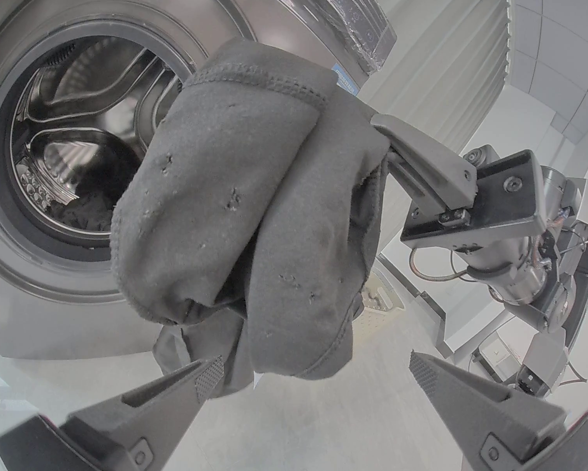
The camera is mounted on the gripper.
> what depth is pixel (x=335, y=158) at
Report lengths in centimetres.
7.3 cm
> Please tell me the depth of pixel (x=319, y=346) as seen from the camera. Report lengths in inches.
3.1 in
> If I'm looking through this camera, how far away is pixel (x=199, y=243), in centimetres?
6.5 cm
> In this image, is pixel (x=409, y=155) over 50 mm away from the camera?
yes
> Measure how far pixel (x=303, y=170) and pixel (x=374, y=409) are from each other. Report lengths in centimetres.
92.4 cm
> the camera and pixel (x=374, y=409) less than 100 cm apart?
yes
